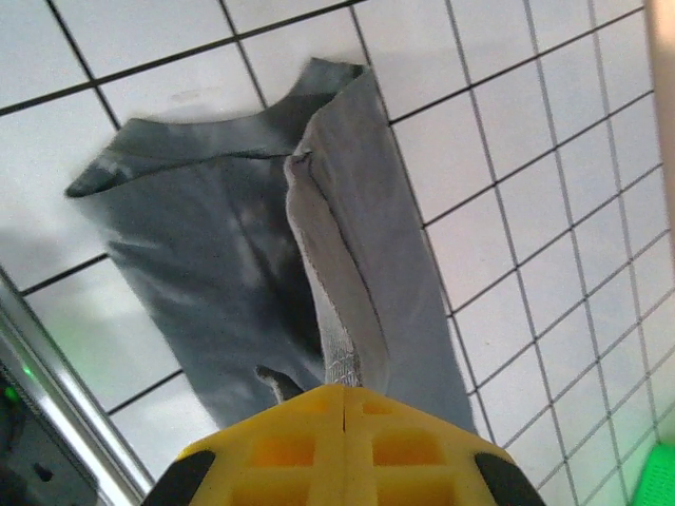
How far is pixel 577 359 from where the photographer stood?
536mm

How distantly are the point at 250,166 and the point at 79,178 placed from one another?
10.9 cm

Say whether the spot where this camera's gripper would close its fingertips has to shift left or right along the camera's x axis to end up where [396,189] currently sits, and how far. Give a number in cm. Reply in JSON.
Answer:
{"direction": "right", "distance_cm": 5.2}

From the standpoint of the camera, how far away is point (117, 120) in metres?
0.27

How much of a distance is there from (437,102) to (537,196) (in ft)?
0.55

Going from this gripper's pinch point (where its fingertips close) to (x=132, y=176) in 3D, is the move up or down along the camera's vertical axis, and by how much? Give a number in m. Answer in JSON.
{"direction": "up", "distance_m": 0.085}

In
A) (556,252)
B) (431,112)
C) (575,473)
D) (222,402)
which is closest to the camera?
(222,402)

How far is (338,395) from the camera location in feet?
0.28

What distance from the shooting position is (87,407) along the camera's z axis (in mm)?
281

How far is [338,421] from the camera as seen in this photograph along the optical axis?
0.07 metres

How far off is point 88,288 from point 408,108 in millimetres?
289

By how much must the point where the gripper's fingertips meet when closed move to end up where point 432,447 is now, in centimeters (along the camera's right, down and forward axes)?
(1.5, -0.3, -2.6)

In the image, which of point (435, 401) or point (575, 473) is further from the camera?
point (575, 473)

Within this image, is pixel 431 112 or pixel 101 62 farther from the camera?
pixel 431 112

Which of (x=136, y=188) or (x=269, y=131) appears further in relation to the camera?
(x=269, y=131)

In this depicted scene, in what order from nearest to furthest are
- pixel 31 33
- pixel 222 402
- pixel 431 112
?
pixel 31 33 → pixel 222 402 → pixel 431 112

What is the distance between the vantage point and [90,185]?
26.1cm

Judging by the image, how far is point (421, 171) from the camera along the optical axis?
1.255 feet

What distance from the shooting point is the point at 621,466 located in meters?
0.63

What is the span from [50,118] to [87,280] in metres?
0.10

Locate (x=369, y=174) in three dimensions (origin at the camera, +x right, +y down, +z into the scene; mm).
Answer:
(29, -69, 353)

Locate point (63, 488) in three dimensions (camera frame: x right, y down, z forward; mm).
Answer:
(-184, 158, 280)

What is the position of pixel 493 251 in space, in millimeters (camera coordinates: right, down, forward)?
(166, -4, 439)

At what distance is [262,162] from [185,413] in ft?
0.65

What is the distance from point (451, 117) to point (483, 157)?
56mm

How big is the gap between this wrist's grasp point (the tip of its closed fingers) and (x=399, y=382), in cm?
32.2

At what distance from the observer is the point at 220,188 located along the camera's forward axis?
0.968 feet
